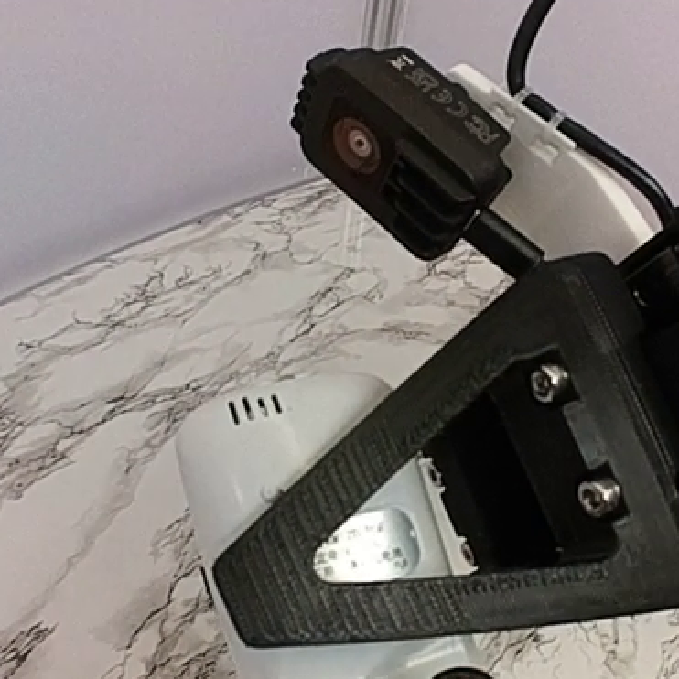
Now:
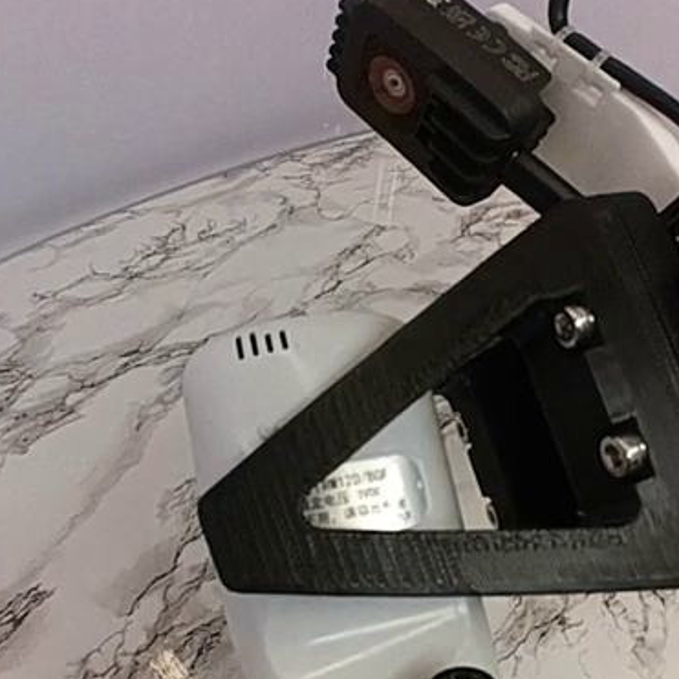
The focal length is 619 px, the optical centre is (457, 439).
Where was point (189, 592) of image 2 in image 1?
[184, 624]
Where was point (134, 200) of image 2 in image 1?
[112, 248]
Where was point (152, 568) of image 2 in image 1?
[148, 603]
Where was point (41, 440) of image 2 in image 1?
[35, 485]
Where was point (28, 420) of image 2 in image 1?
[21, 466]
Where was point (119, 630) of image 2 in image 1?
[119, 663]
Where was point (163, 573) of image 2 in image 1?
[158, 608]
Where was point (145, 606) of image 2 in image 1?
[143, 639]
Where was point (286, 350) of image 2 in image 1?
[280, 414]
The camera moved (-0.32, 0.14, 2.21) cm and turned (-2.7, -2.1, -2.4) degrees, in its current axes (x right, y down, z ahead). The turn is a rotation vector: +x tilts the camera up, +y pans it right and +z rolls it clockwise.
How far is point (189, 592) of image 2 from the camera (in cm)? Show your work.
Same point in image 1: (184, 624)
Lens distortion: too large to triangulate
Estimated depth ≈ 28.5 cm
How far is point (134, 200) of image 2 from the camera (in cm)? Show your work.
Same point in image 1: (112, 248)
Lens distortion: too large to triangulate
Estimated depth ≈ 52.4 cm
